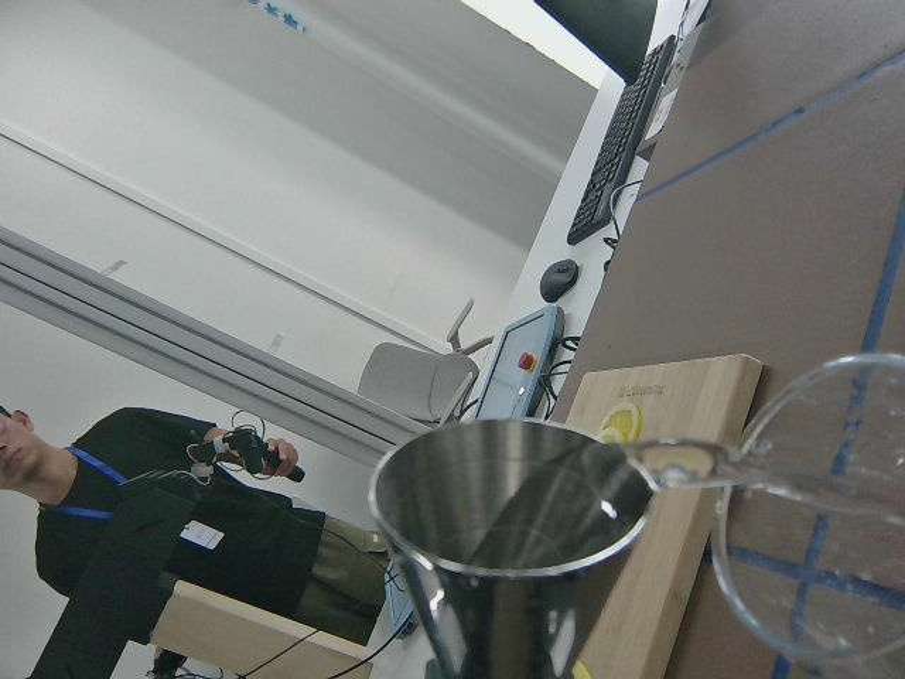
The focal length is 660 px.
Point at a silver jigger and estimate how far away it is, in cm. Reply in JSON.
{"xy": [514, 586], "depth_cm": 14.7}
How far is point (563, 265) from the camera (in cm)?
119.9
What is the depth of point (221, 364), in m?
0.636
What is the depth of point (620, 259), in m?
0.785
